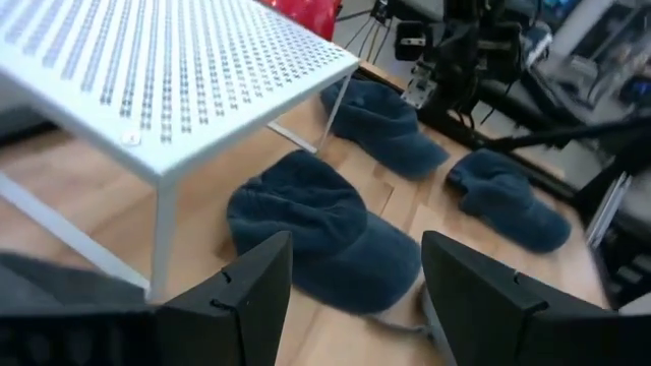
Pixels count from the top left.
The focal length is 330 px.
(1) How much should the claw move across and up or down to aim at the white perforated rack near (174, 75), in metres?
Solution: 0.117 m to the left, 0.050 m up
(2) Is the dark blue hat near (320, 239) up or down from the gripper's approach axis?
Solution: Down
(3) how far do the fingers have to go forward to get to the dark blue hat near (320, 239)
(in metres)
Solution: About 0.177 m
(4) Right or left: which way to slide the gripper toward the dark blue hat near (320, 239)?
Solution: Left
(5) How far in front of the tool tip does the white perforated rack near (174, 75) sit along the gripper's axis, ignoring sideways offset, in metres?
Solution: About 0.142 m
